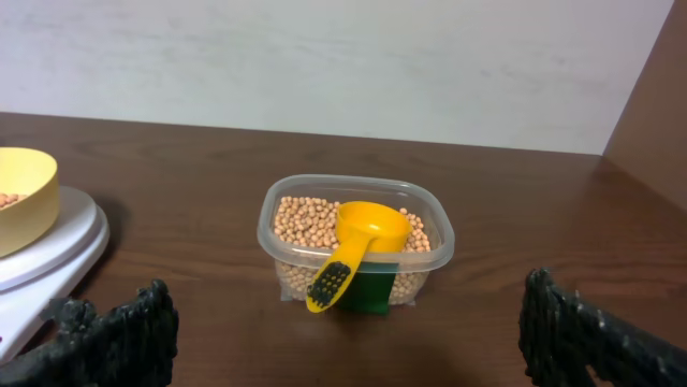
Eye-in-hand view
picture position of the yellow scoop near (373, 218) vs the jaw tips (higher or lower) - higher
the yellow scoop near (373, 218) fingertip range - 22.6 centimeters
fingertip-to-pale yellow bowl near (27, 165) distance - 36.0 centimeters
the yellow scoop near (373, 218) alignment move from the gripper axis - 2.8 centimeters right, 8.3 centimeters down
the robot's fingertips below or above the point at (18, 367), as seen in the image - above
